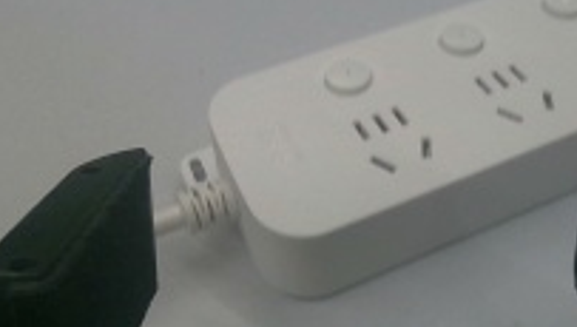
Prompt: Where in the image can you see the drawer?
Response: No drawer in this image

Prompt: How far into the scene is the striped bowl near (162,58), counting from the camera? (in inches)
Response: Striped bowl not visible

